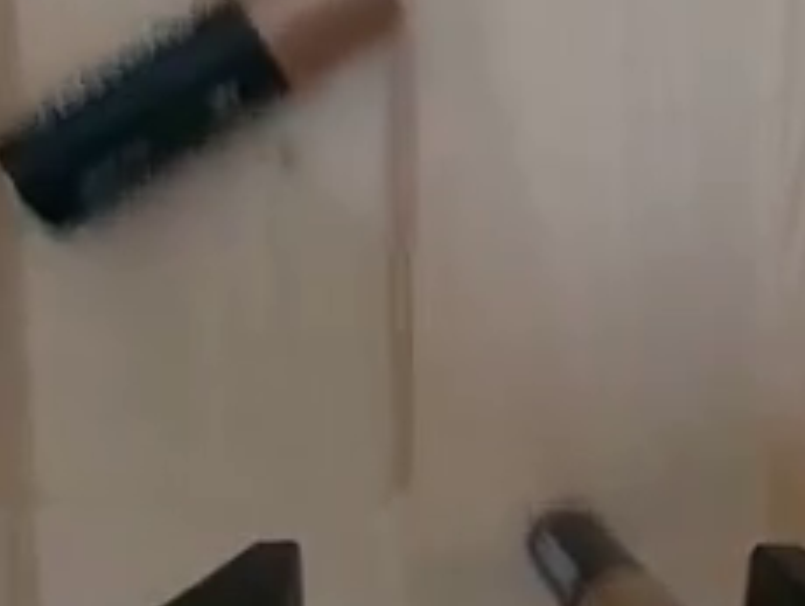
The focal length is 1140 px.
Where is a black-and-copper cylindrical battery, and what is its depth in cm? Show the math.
Position in the image: (204, 75)
Opposite edges: (168, 25), (231, 126)
Size in the image = sqrt((231 - 168)^2 + (126 - 25)^2) = 119 px
Physical size ≈ 1.3 cm
Distance from the camera = focal length * physical size / size in the image = 1140 * 1.3 / 119 = 12.5 cm
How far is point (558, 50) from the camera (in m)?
0.138
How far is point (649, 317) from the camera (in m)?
0.142
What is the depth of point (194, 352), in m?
0.139
